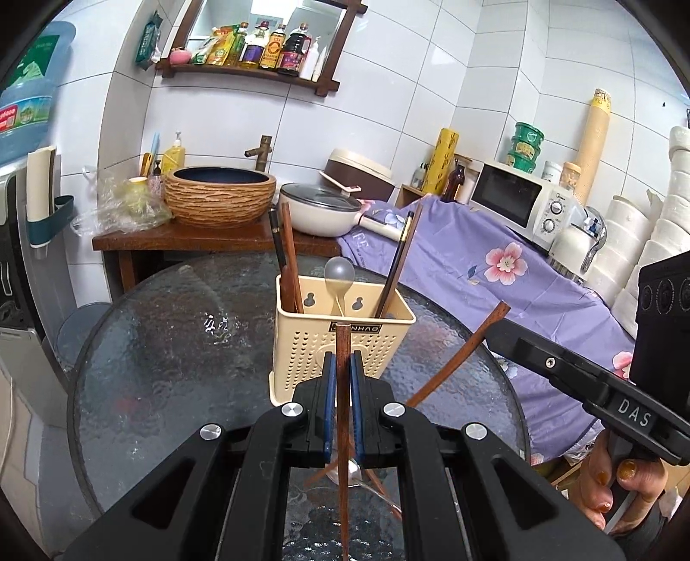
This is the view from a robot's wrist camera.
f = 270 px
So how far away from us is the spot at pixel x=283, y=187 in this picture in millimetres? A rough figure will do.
811mm.

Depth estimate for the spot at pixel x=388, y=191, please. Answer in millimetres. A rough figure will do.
1058mm.

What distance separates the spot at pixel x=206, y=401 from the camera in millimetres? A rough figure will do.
278mm.

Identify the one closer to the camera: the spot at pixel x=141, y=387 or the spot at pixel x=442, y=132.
The spot at pixel x=141, y=387.

